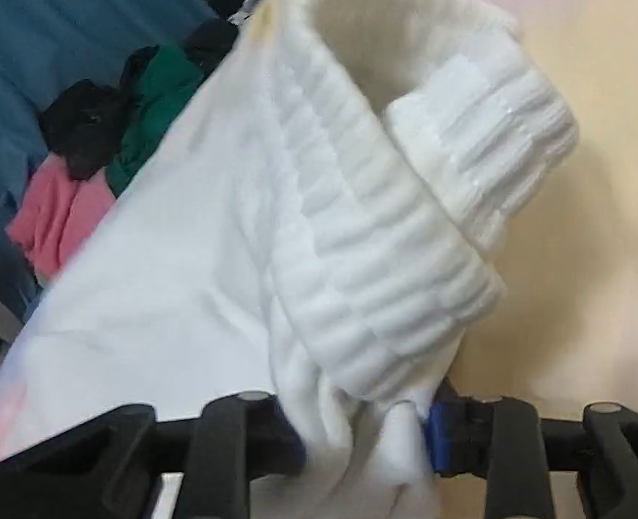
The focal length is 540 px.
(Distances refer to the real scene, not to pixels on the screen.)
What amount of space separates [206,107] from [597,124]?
411 mm

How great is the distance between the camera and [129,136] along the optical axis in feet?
3.818

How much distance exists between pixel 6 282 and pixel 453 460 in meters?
1.496

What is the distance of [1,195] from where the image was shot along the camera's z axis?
1380mm

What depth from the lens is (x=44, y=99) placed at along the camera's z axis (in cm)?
139.2

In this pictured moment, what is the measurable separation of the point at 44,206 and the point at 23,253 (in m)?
0.160

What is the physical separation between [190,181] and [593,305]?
36.5cm

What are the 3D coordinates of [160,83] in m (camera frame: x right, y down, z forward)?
(-0.350, -0.381, 1.111)

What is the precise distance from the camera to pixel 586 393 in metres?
0.168

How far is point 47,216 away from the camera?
4.092 ft

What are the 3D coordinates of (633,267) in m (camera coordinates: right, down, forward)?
(0.116, 0.003, 0.178)

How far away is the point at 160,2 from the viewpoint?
1.428 meters

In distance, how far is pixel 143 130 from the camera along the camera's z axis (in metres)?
1.120

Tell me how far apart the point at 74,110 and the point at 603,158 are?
1419 millimetres

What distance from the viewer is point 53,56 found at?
1364 mm

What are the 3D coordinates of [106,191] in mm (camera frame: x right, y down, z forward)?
(-493, -155, 1187)

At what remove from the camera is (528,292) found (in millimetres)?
204
